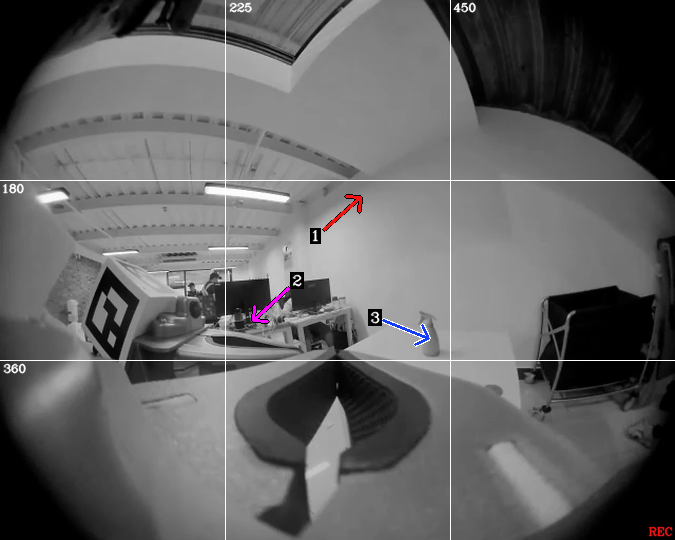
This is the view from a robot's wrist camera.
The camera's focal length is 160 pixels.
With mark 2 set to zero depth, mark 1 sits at 0.57 meters.
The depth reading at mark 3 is 0.63 meters.
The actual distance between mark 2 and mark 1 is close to 2.06 meters.
